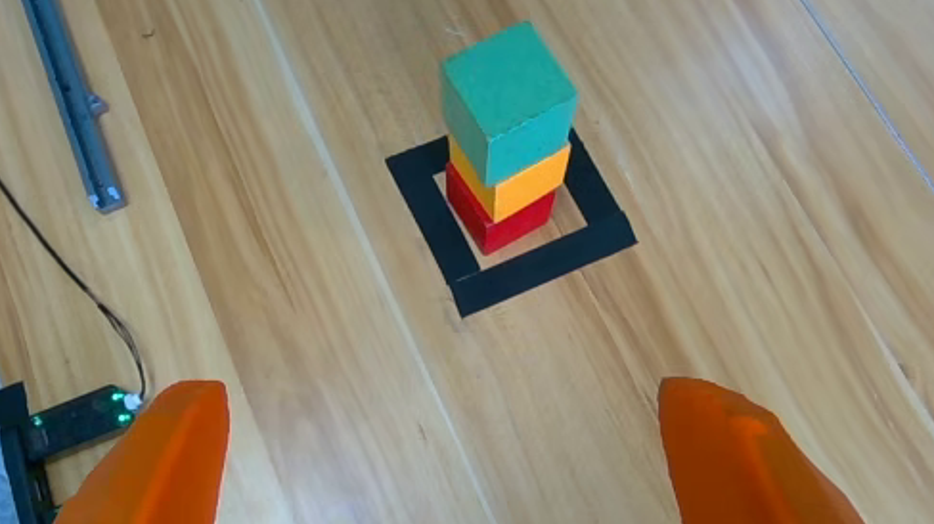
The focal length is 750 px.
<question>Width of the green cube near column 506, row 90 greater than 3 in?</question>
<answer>no</answer>
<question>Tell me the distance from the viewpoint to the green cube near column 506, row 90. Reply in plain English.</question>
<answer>Measured from the camera, the green cube near column 506, row 90 is 291 mm away.</answer>
